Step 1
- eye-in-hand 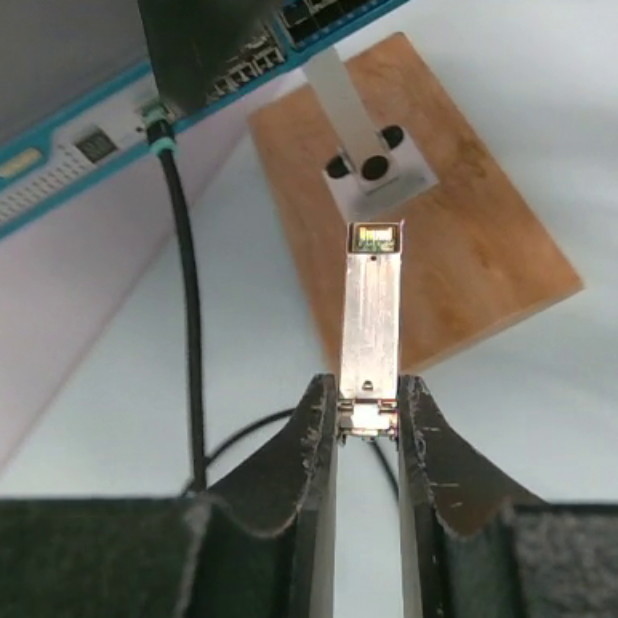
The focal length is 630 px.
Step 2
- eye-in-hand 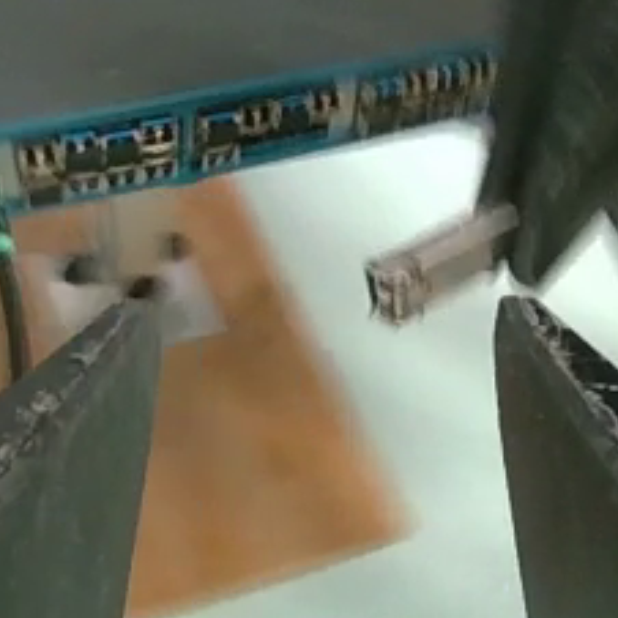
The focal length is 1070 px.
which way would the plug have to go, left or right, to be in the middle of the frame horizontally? left
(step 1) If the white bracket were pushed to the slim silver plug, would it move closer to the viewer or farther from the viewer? closer
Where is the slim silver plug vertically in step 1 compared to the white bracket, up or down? down
